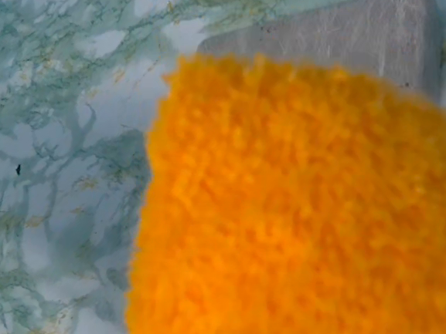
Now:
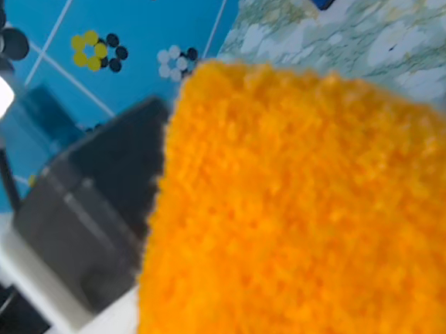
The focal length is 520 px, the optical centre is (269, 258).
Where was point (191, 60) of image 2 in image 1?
out of view
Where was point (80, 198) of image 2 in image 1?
moved
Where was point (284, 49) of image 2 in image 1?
out of view
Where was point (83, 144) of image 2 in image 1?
moved
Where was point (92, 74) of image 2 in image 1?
out of view
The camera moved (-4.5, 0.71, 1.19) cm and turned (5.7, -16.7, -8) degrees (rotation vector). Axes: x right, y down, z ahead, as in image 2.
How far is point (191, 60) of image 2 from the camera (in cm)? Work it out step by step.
Same point in image 1: out of view, so can't triangulate
Depth by eye ≈ 76.1 cm
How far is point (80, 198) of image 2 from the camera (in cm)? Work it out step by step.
Same point in image 1: it moved, so can't triangulate
Depth by eye ≈ 7.9 cm
